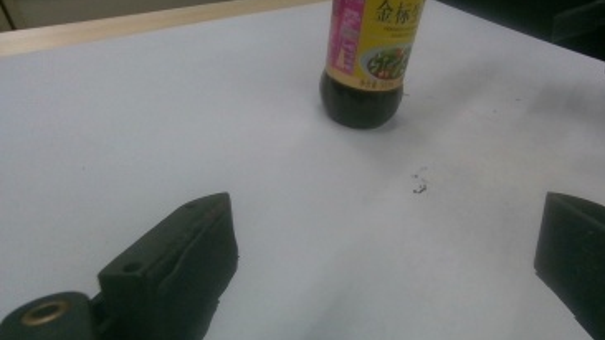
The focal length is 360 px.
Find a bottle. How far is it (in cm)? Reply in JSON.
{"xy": [376, 15], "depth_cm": 22.1}
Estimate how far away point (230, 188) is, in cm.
21.2
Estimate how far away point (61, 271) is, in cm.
15.8
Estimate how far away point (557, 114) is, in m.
0.363
